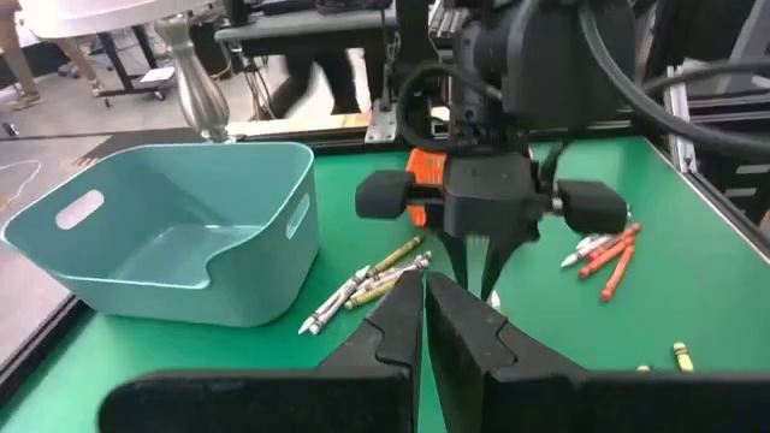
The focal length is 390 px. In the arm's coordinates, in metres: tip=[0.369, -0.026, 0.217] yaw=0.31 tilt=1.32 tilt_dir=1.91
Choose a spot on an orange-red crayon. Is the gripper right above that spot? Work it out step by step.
Orange-red crayon: pixel (619, 272)
Going straight down, the gripper lands: below the image
Gap right in the image ~ 0.198 m
Gap up in the image ~ 0.209 m
Image right, in the arm's axes = (cos(yaw), sin(yaw)) = (cos(0.31), sin(0.31)) = (0.952, 0.305)
Image up, in the arm's axes = (-sin(yaw), cos(yaw)) = (-0.305, 0.952)
Move = gap right * image right + gap up * image up = 0.198 * (0.952, 0.305) + 0.209 * (-0.305, 0.952) = (0.125, 0.259) m
Goal = tip + move = (0.369, -0.026) + (0.125, 0.259) = (0.494, 0.233) m
Distance to move = sqrt(0.125**2 + 0.259**2) = 0.288 m
Lined up (within 0.02 m)? 0.288 >= 0.02, so no
